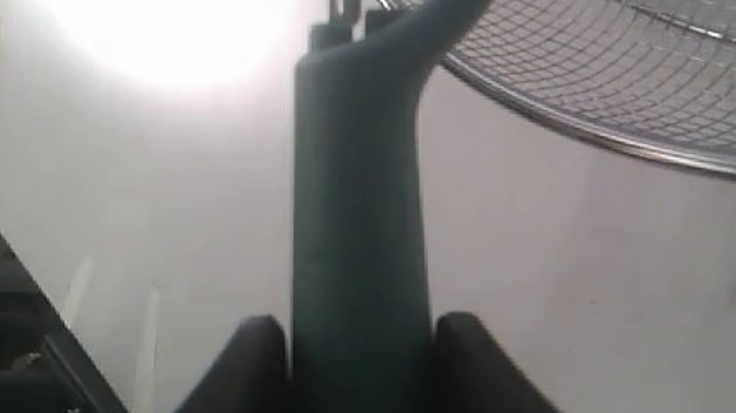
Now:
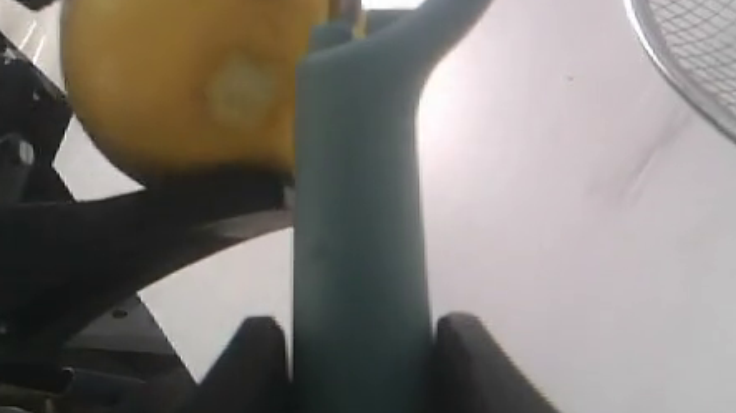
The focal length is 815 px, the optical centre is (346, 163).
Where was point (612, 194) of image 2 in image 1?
hidden
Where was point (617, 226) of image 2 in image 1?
hidden
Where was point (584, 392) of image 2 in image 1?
hidden
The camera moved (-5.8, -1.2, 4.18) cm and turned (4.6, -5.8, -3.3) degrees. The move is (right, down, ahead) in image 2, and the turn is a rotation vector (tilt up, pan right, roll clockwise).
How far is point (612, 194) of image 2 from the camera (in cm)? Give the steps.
Same point in image 1: hidden, so can't triangulate
Depth ≈ 34.0 cm
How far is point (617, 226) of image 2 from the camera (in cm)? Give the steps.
Same point in image 1: hidden, so can't triangulate
Depth ≈ 33.4 cm
